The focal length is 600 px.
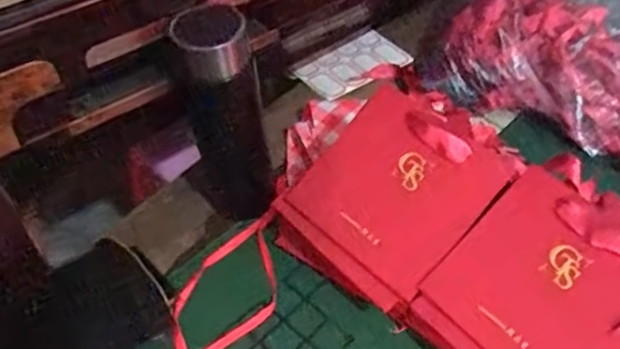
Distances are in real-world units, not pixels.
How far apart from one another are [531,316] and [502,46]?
32.6 cm

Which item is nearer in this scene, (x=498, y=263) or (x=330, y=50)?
(x=498, y=263)

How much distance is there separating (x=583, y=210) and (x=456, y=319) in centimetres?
12.9

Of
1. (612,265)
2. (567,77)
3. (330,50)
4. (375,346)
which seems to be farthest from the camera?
(330,50)

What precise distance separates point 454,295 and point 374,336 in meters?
0.079

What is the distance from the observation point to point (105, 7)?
17.07 inches

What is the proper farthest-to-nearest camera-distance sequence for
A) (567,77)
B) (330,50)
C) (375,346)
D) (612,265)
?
(330,50) > (567,77) > (375,346) > (612,265)

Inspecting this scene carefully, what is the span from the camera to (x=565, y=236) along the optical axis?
0.457m

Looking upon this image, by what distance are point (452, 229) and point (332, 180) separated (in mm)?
110

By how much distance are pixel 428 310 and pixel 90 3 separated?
33.6 cm

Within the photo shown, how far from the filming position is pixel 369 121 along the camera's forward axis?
1.735 feet

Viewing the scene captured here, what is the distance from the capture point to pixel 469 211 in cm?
48.9

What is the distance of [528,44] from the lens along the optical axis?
0.649 m

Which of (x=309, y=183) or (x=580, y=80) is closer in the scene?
(x=309, y=183)

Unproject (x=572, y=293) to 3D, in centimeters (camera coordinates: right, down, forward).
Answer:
(19.6, 8.8, 44.2)

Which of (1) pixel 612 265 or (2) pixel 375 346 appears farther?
(2) pixel 375 346

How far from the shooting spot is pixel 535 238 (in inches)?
18.27

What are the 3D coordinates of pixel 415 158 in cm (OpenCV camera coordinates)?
(9.0, -1.4, 51.2)

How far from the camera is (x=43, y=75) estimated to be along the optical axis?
0.432m

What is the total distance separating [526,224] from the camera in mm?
470

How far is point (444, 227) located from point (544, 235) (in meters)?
0.078

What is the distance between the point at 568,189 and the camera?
1.531ft

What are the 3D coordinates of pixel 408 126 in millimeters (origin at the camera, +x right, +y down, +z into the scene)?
(85, -42, 519)
